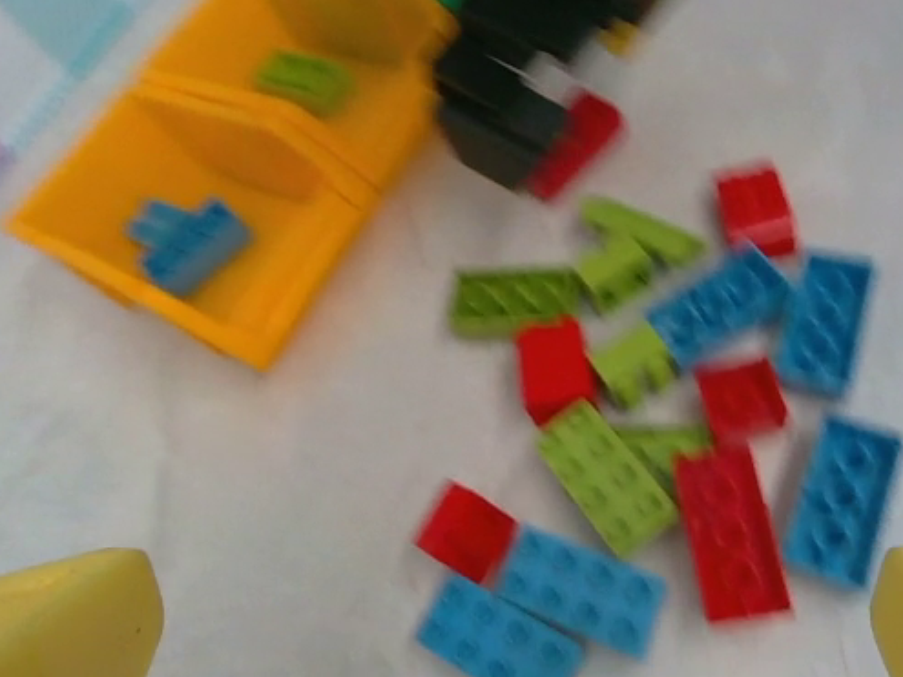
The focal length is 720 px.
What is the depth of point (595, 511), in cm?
29.6
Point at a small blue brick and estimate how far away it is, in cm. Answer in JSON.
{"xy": [522, 659], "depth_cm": 28.1}
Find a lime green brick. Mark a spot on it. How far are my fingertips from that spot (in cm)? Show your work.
Where the fingertips would meet: at (515, 587), depth ≈ 9.3 cm
Lime green brick: at (599, 469), depth ≈ 30.4 cm
Forward = object depth - fingertip depth = 30.4 - 9.3 = 21.1 cm
Right of the fingertips ≈ 3.7 cm
Down from the fingertips ≈ 3.0 cm
Total distance = sqrt(forward^2 + right^2 + down^2) = sqrt(21.1^2 + 3.7^2 + 3.0^2) = 21.6 cm
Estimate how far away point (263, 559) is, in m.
0.352
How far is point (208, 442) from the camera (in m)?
0.392
